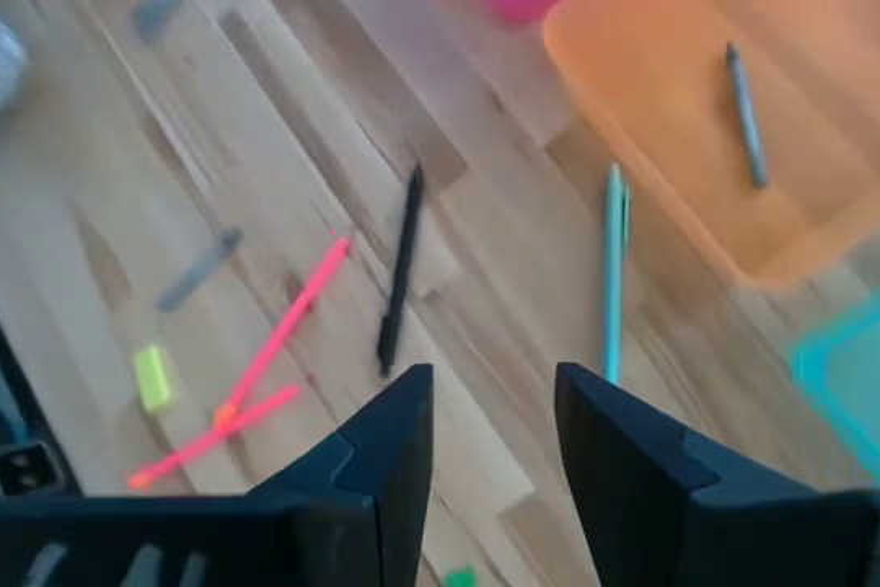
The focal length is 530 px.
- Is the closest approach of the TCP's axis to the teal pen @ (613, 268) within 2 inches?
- no
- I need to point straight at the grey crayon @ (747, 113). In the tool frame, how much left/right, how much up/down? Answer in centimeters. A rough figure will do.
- Move the gripper 16 centimeters to the right and 5 centimeters up.
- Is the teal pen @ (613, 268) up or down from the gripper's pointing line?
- To aim directly at the teal pen @ (613, 268), the end effector must shift, in its own frame, down.
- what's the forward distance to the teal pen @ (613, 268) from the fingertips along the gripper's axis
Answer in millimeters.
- 218 millimeters more.
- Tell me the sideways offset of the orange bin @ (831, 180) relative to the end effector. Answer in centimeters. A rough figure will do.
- 21 centimeters to the right, approximately.
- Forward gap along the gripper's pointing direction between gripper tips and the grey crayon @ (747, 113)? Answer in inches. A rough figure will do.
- Around 9 inches to go.
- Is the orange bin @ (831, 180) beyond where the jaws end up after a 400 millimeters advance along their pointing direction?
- no
